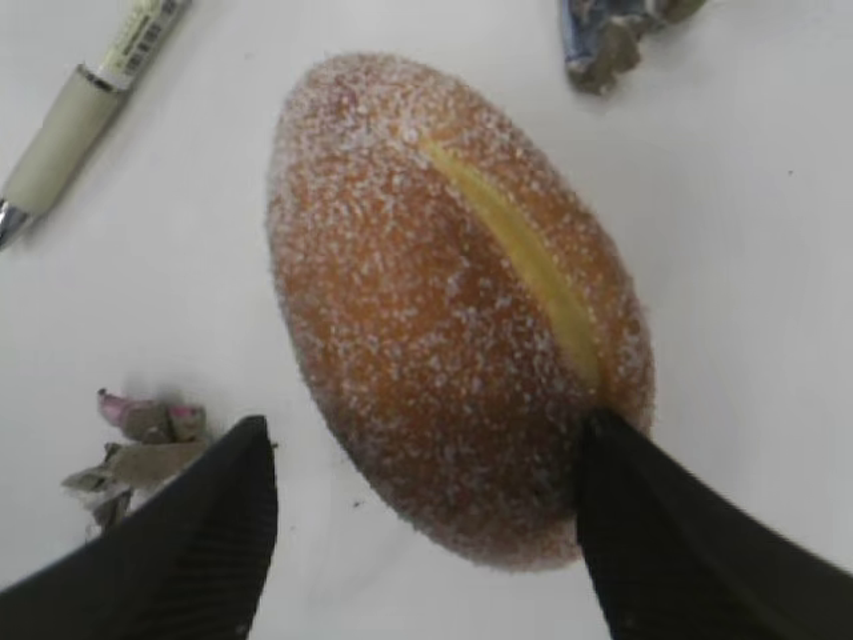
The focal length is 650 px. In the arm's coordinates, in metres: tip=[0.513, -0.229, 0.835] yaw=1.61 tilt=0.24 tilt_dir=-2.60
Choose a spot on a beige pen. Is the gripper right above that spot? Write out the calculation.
Beige pen: at (87, 106)
Going straight down, the gripper lands at: (423, 432)
Error right in the picture: about -0.085 m
Error up in the picture: about 0.061 m
Picture right, in the arm's axes = (cos(yaw), sin(yaw)) = (cos(1.61), sin(1.61)) = (-0.039, 0.999)
Picture up, in the arm's axes = (-sin(yaw), cos(yaw)) = (-0.999, -0.039)
Move = error right * picture right + error up * picture up = -0.085 * (-0.039, 0.999) + 0.061 * (-0.999, -0.039) = (-0.058, -0.087) m
New position = tip + move = (0.513, -0.229) + (-0.058, -0.087) = (0.455, -0.316) m
Length of the move = sqrt((-0.058)^2 + (-0.087)^2) = 0.105 m
Lined up (within 0.02 m)? 0.105 >= 0.02, so no
